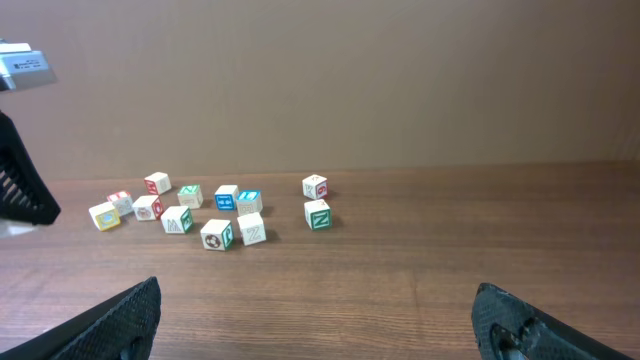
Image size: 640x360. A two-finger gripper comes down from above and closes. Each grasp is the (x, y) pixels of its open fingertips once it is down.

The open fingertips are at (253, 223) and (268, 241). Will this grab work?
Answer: Yes

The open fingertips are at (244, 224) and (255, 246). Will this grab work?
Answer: Yes

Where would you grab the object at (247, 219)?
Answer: [[237, 244], [267, 225]]

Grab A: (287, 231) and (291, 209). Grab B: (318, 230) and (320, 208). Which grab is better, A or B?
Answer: B

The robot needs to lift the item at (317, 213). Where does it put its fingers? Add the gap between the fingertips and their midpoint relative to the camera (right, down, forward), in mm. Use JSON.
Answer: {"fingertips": [[299, 223], [335, 215]], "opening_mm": 53, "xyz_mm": [1, 58, 466]}

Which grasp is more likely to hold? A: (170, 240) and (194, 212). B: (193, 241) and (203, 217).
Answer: A

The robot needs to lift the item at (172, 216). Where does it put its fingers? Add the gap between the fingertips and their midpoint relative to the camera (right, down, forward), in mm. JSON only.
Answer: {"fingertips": [[156, 226], [202, 222]], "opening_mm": 70, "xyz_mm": [-204, 68, 480]}

